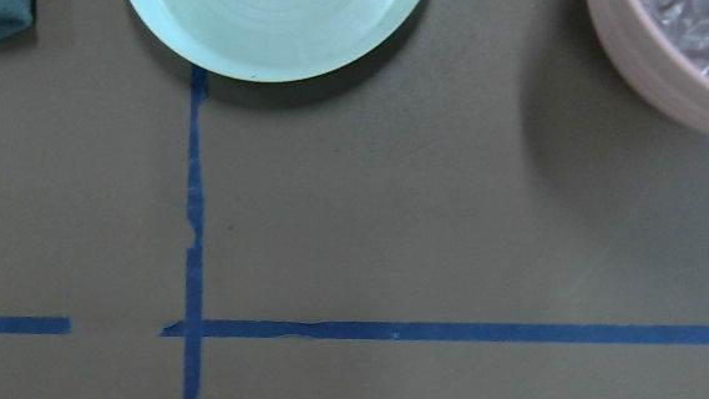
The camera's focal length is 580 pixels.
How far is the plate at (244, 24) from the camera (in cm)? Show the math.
Actual span ~ 14.0 cm
Edge pixels: (147, 25), (399, 25)
Apparent span = 399 - 147 = 252 px
Distance = focal length * actual span / apparent span = 580 * 14.0 / 252 = 32.2 cm
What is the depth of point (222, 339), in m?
0.326
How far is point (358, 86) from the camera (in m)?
0.327
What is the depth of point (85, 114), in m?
0.341
